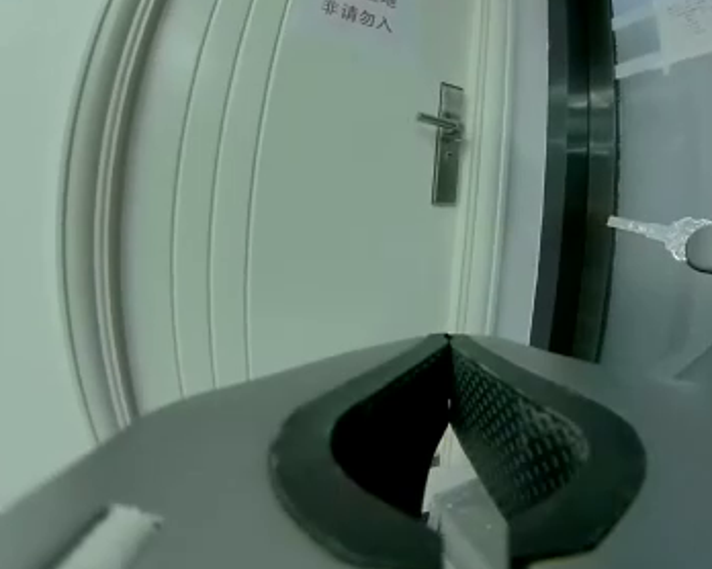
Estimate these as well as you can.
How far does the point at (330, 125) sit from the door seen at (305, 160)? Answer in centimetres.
about 9.6 centimetres

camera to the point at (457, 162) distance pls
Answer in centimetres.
about 72.8 centimetres

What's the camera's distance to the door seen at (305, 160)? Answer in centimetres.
about 65.4 centimetres

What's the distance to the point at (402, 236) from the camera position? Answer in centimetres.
about 75.5 centimetres

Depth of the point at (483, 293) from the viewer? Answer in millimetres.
about 809 millimetres

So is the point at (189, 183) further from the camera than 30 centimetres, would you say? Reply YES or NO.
YES

